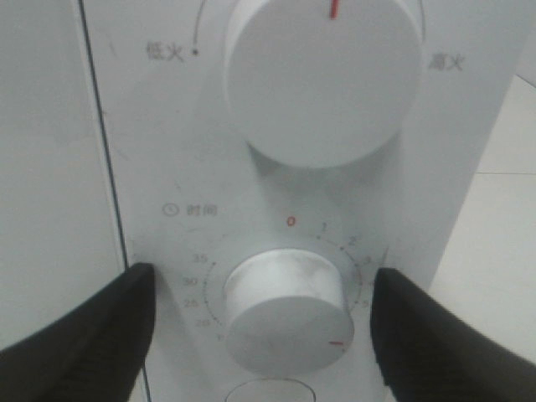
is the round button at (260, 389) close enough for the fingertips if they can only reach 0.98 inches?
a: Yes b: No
b: No
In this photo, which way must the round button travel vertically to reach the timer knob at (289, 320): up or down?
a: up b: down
a: up
